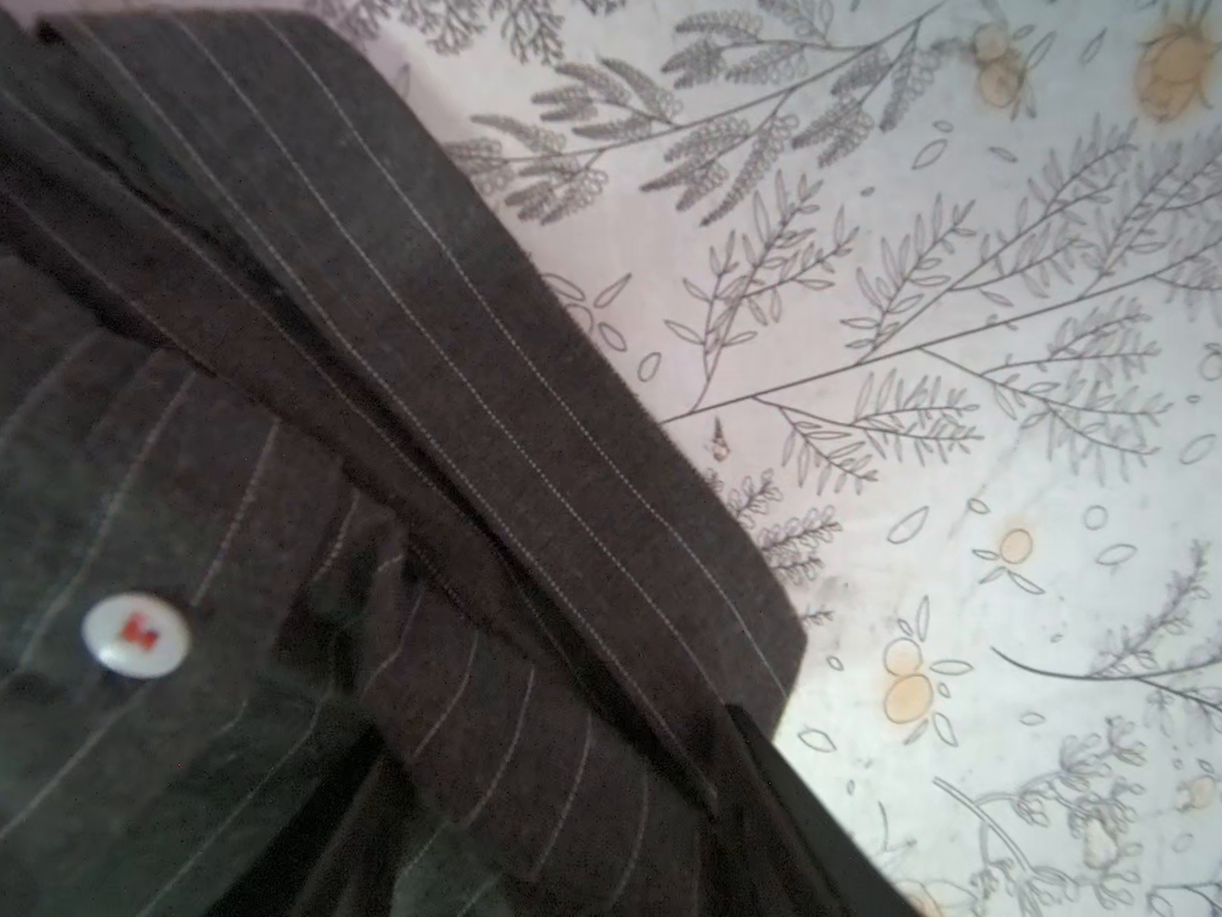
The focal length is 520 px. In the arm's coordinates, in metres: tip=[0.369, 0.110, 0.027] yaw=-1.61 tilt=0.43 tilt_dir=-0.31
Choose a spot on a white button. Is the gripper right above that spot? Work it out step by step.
White button: at (138, 636)
Spot straight below the gripper: (547, 694)
Error right in the picture ≈ -0.055 m
Error up in the picture ≈ 0.030 m
Picture right, in the arm's axes = (cos(yaw), sin(yaw)) = (cos(-1.61), sin(-1.61)) = (-0.039, -0.999)
Picture up, in the arm's axes = (-sin(yaw), cos(yaw)) = (0.999, -0.039)
Move = error right * picture right + error up * picture up = -0.055 * (-0.039, -0.999) + 0.030 * (0.999, -0.039) = (0.032, 0.054) m
New position = tip + move = (0.369, 0.110) + (0.032, 0.054) = (0.401, 0.164) m
Distance to move = sqrt(0.032^2 + 0.054^2) = 0.063 m
Lined up (within 0.02 m)? 0.063 >= 0.02, so no
